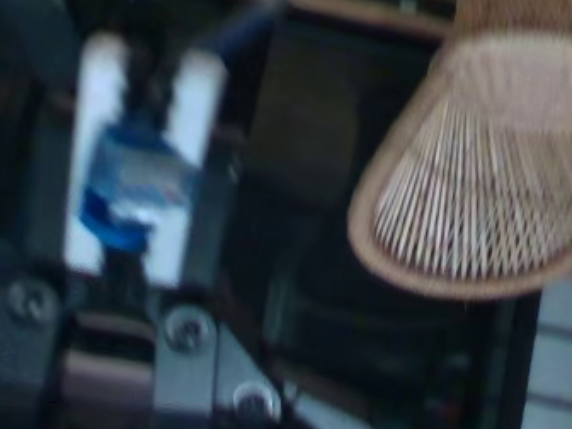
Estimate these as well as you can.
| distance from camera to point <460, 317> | 8 feet. |
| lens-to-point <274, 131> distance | 8 feet. |
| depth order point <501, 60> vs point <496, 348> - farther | Point <496, 348>. |
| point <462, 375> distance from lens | 8 feet. |
